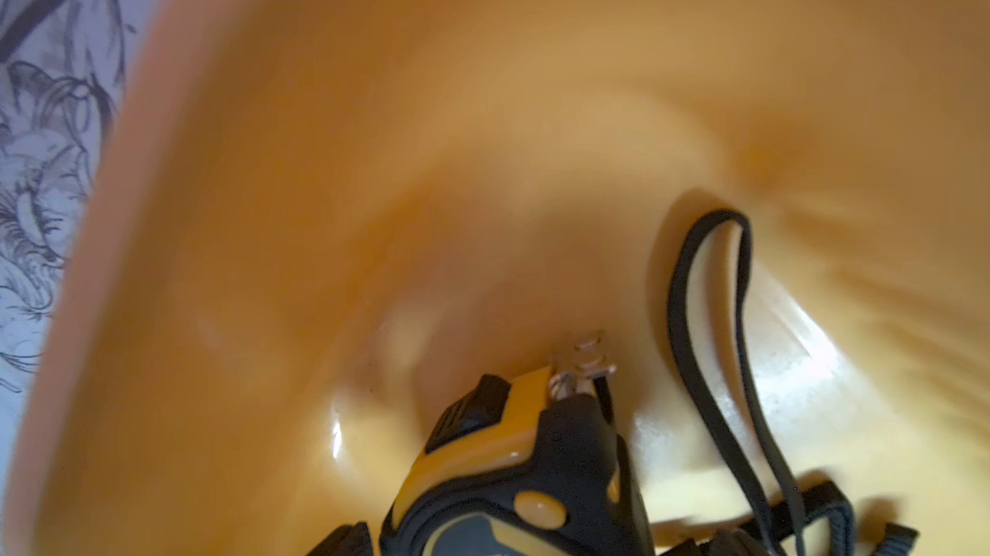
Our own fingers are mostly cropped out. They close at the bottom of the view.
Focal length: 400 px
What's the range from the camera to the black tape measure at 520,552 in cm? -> 7.9 cm
